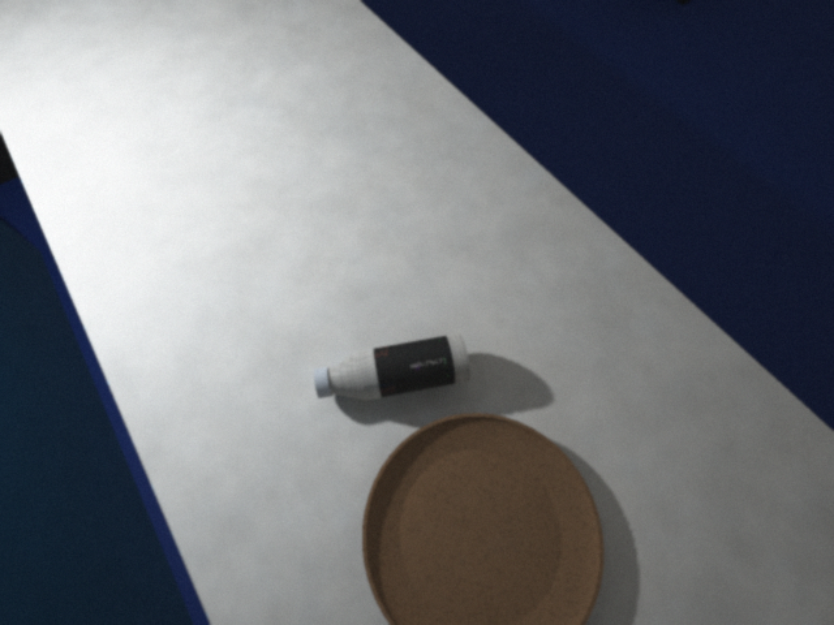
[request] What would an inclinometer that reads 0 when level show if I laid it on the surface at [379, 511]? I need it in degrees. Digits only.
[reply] 23
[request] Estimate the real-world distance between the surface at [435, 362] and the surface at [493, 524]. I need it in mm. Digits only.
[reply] 157
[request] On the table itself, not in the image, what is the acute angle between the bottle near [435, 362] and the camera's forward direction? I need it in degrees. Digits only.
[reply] 81
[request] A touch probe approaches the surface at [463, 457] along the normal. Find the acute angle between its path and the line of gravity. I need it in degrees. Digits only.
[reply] 1
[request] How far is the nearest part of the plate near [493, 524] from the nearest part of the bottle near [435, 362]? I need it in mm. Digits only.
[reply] 30
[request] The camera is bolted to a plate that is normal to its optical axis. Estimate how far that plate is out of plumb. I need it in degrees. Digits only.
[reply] 63
